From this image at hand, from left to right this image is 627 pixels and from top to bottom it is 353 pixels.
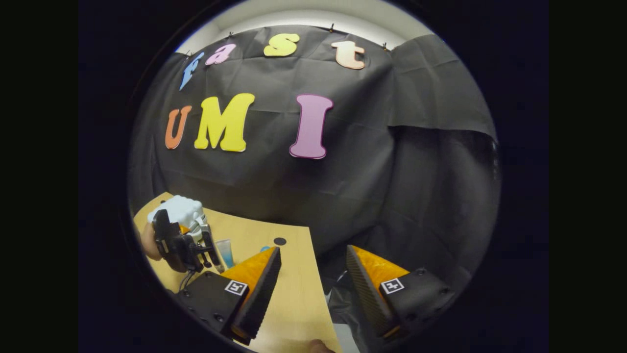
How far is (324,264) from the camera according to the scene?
812mm

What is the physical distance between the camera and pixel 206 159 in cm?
62.7

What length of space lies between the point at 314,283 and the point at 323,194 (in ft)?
1.441

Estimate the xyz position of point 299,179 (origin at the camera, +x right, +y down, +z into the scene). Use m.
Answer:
(-0.069, 0.001, 0.677)

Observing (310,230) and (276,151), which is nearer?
(276,151)

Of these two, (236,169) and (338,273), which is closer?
(236,169)

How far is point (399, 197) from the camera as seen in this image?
0.676 meters

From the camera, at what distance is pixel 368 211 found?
76.5 centimetres

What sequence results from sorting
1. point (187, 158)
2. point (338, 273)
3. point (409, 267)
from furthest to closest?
point (338, 273) > point (187, 158) > point (409, 267)

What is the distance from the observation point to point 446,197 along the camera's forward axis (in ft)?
1.441

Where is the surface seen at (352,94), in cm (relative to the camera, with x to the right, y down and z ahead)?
(17.4, -44.9, 60.9)

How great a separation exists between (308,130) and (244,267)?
1.946 ft

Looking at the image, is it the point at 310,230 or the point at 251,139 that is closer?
the point at 251,139

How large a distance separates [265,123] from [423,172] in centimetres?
73.4

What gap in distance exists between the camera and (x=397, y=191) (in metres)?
0.696

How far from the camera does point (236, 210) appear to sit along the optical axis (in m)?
0.695

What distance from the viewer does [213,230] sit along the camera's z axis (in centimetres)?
54.9

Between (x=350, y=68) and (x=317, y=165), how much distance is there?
0.618m

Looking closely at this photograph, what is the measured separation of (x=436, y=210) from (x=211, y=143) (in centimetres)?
106.4

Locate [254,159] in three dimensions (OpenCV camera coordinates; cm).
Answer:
(-26.1, -10.0, 62.9)

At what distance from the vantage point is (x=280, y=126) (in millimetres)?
600

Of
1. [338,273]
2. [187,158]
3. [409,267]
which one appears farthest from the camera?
[338,273]

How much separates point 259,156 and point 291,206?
0.976 ft
